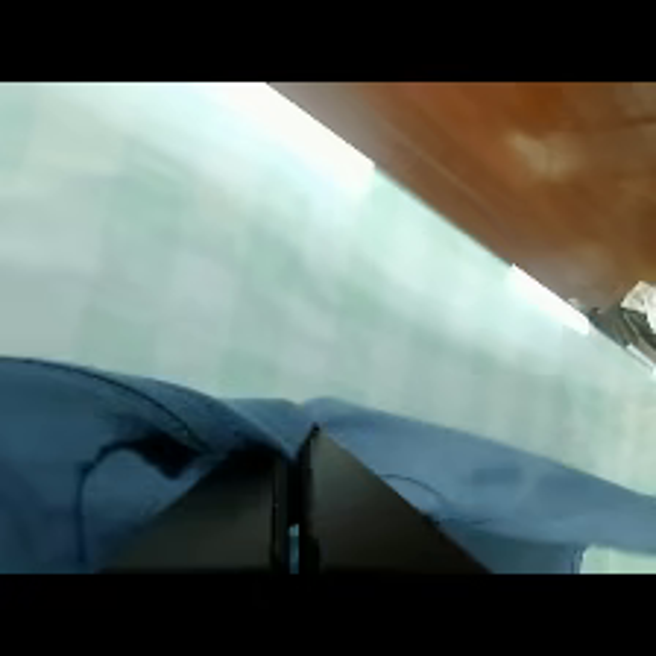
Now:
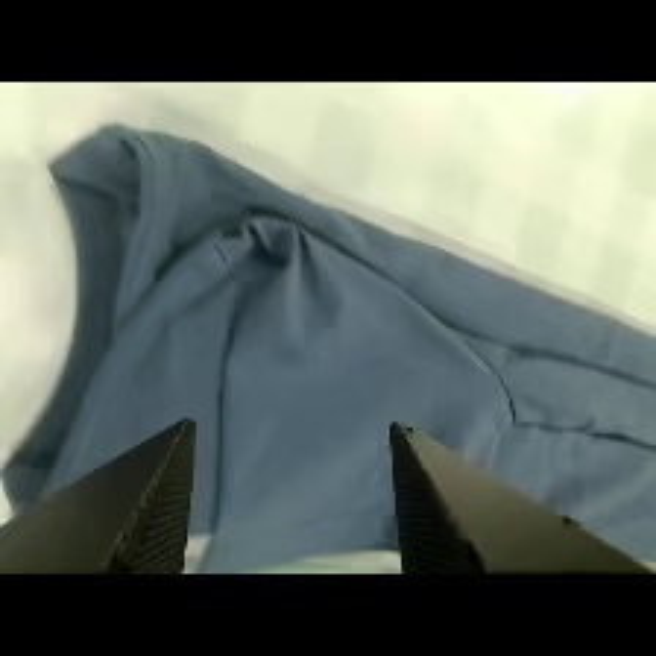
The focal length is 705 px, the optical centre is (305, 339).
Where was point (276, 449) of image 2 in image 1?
out of view
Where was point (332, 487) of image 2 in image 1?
out of view
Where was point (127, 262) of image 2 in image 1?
out of view
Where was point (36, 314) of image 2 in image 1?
out of view
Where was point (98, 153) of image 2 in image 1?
out of view
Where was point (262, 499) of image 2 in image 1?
out of view
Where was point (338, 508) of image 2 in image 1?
out of view
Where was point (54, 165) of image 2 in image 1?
out of view
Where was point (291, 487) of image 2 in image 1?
out of view
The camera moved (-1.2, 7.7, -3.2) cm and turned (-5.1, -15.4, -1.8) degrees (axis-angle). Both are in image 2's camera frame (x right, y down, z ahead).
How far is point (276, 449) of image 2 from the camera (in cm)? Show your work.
In image 1: out of view, so can't triangulate
Depth by eye ≈ 35.0 cm
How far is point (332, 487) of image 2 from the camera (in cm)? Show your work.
In image 1: out of view, so can't triangulate
Depth by eye ≈ 37.1 cm
